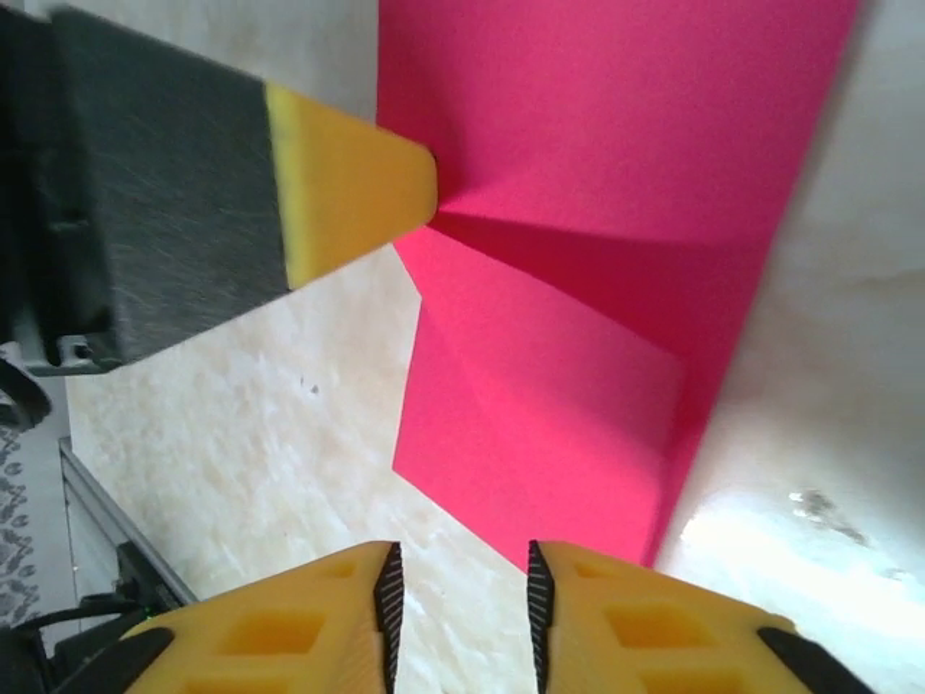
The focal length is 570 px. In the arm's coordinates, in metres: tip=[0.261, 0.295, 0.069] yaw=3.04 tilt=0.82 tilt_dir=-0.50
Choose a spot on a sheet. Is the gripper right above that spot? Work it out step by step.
Sheet: pixel (578, 217)
Spot straight below the gripper: (642, 471)
Error right in the image ≈ -0.019 m
Error up in the image ≈ 0.059 m
Image right, in the arm's axes = (cos(yaw), sin(yaw)) = (cos(3.04), sin(3.04)) = (-0.995, 0.101)
Image up, in the arm's axes = (-sin(yaw), cos(yaw)) = (-0.101, -0.995)
Move = error right × image right + error up × image up = -0.019 × (-0.995, 0.101) + 0.059 × (-0.101, -0.995) = (0.013, -0.061) m
New position = tip + move = (0.261, 0.295) + (0.013, -0.061) = (0.274, 0.234) m
Distance to move = √(0.013² + (-0.061)²) = 0.062 m
Lined up (within 0.02 m)? 0.062 ≥ 0.02, so no
